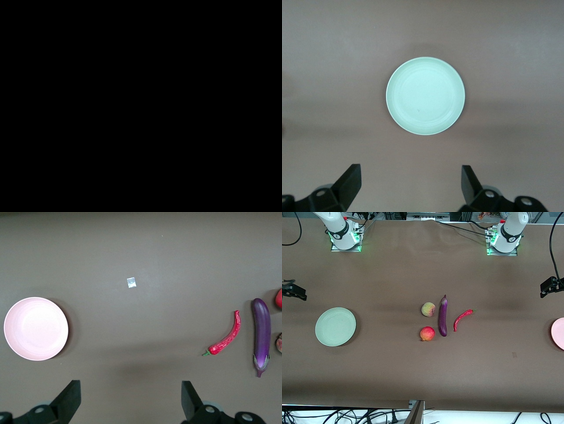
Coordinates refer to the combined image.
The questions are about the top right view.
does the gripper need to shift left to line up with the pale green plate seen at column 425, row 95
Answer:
no
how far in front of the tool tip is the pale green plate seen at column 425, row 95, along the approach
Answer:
35.1 centimeters
